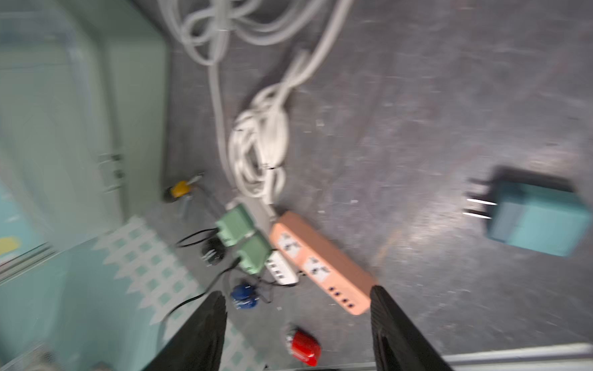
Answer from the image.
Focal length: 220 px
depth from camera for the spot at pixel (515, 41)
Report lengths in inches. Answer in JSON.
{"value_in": 5.8}
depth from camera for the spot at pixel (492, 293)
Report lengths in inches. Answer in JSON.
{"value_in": 9.0}
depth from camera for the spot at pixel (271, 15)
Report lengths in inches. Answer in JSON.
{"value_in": 8.9}
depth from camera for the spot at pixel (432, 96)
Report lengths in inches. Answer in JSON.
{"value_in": 7.3}
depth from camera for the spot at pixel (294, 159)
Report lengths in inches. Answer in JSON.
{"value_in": 11.6}
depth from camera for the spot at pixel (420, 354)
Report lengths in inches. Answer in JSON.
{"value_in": 2.4}
